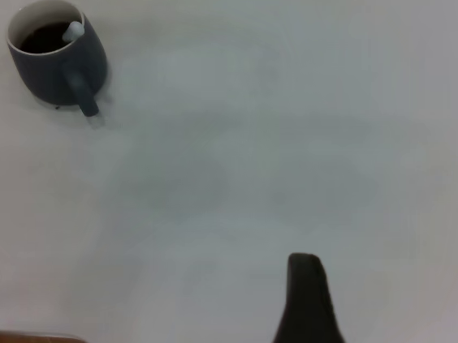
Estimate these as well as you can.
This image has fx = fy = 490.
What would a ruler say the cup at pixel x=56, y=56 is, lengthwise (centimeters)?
13.5 centimeters
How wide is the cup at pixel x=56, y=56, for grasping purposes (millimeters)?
94 millimeters
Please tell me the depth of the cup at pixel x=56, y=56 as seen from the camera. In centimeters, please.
49.6 centimeters
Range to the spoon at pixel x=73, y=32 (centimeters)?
50.8 centimeters
